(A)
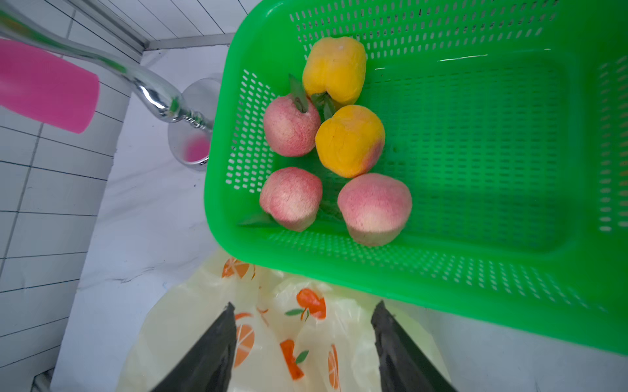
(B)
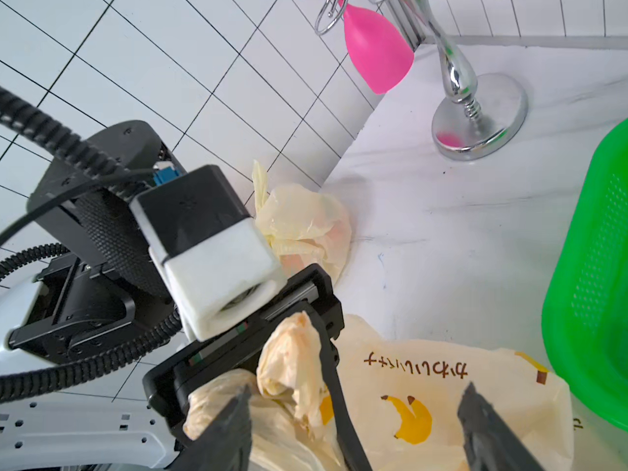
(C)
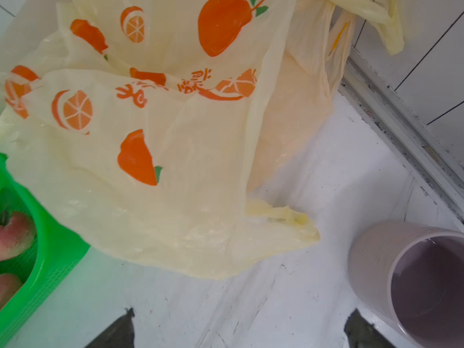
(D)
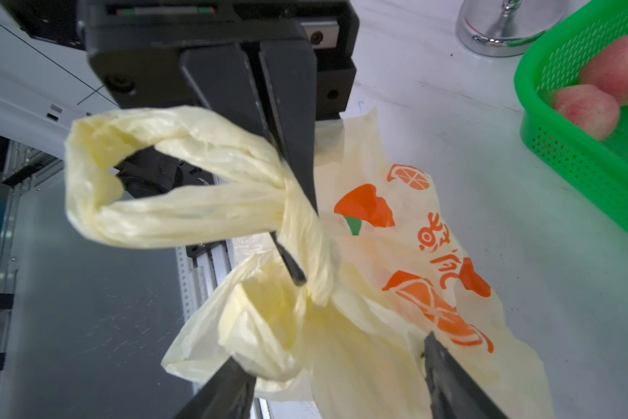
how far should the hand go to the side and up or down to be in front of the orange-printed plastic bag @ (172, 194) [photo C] left by 5.5 centimetres / up by 1.5 centimetres
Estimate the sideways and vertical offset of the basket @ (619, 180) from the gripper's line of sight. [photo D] right by 24.7 centimetres / up by 1.9 centimetres
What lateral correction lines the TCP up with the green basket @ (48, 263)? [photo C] left by 21.1 centimetres
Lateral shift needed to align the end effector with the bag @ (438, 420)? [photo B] right by 5.0 centimetres
